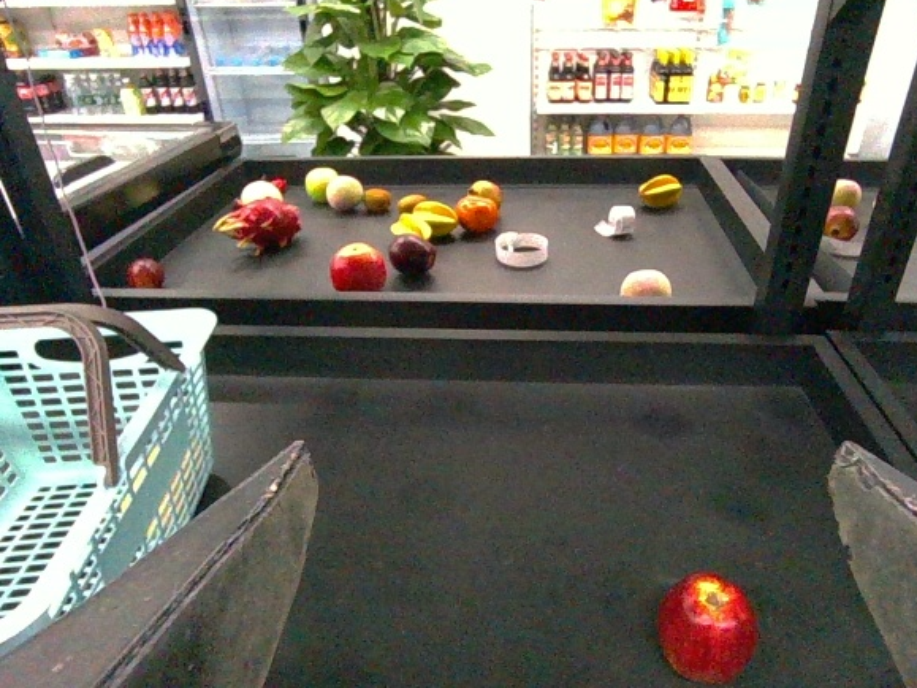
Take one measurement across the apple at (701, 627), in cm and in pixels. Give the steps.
Actual size ≈ 7.7 cm
Edges: (658, 627), (757, 627)
Apparent size = 757 - 658 = 99 px
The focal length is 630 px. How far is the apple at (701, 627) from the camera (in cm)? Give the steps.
Depth = focal length · actual size / apparent size = 630 · 7.7 / 99 = 49.0 cm
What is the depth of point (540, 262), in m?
1.18
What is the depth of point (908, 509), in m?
0.08
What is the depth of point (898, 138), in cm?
75.6
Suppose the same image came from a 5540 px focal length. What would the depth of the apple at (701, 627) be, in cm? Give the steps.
Depth = focal length · actual size / apparent size = 5540 · 7.7 / 99 = 430.9 cm
